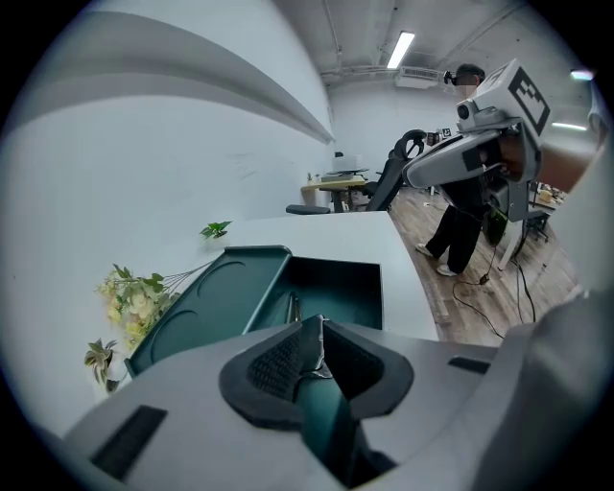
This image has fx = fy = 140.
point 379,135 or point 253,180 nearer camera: Point 253,180
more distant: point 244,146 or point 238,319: Point 244,146
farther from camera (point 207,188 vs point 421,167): Point 207,188
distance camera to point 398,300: 18.6cm
